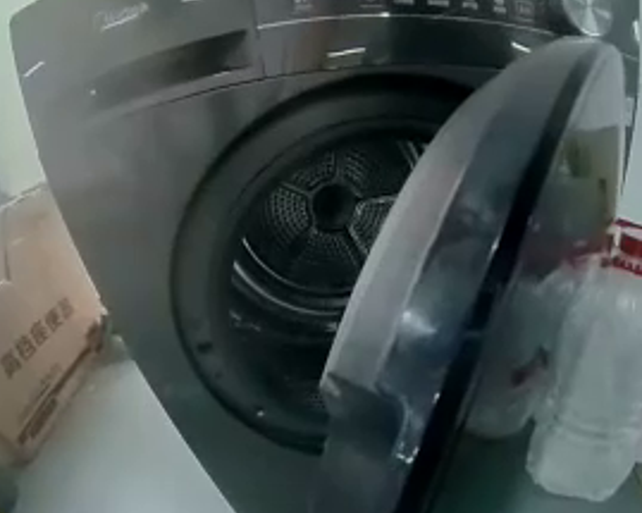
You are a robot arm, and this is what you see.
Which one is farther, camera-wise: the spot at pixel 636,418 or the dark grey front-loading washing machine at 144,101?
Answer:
the spot at pixel 636,418
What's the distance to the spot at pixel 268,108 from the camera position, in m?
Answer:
0.32 metres
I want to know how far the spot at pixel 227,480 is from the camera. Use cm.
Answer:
49 centimetres
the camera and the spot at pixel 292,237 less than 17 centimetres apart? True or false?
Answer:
false
